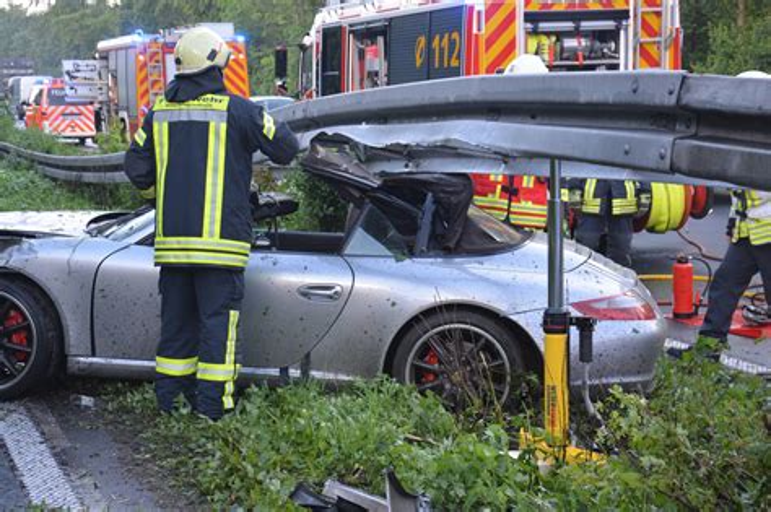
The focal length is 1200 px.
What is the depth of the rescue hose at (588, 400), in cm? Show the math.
Opposite edges: (584, 362), (600, 426)
Real size ~ 25.9 cm
Apparent size = sqrt((600 - 584)**2 + (426 - 362)**2) = 66 px
Depth = focal length * real size / apparent size = 1200 * 25.9 / 66 = 470.9 cm
